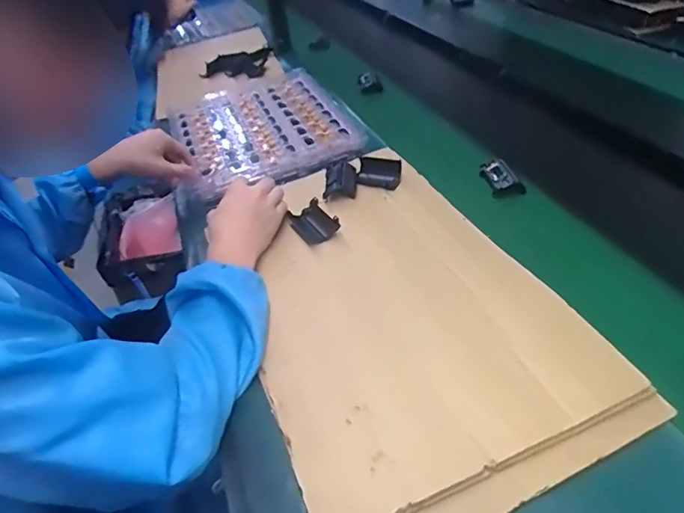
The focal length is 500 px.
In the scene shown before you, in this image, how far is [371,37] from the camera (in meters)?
1.424

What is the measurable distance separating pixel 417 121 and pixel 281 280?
0.514m

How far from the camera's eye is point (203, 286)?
526 mm

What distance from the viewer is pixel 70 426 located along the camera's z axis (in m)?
0.373

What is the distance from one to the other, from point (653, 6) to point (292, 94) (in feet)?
2.753

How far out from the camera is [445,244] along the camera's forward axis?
2.013ft

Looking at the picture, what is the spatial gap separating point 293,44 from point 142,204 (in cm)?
56.2

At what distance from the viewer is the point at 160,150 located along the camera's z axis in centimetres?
74.6

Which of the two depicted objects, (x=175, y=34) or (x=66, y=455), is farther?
(x=175, y=34)

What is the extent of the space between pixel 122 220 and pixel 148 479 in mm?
982

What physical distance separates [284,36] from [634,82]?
84.7 centimetres

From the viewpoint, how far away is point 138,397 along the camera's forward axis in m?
0.405

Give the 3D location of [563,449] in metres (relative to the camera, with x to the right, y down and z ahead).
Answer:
(0.175, 0.152, 0.394)

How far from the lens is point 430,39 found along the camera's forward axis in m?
1.433

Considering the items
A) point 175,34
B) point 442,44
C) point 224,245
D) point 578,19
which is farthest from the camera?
point 175,34

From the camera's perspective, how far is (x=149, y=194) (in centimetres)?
125.4

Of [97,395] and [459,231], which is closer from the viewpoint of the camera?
[97,395]

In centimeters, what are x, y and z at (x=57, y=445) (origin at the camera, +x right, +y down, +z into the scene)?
(-20.9, 13.9, 36.6)

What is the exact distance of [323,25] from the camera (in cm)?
134.6

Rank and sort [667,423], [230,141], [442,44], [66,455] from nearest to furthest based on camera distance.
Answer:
[66,455] < [667,423] < [230,141] < [442,44]

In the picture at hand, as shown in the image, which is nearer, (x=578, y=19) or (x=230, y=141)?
(x=230, y=141)

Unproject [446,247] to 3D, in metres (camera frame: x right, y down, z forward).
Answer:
(0.128, -0.011, 0.609)

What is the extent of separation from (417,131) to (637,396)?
656mm
